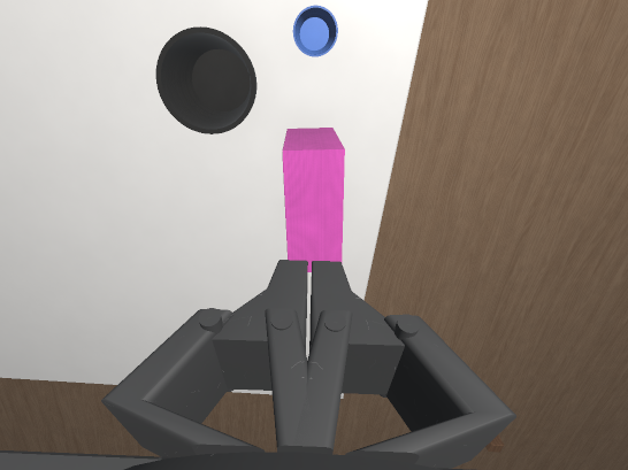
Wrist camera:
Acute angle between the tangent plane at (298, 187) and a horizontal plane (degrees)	0
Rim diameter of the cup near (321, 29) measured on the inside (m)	0.042
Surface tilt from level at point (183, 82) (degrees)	79
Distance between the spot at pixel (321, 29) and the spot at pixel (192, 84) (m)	0.159
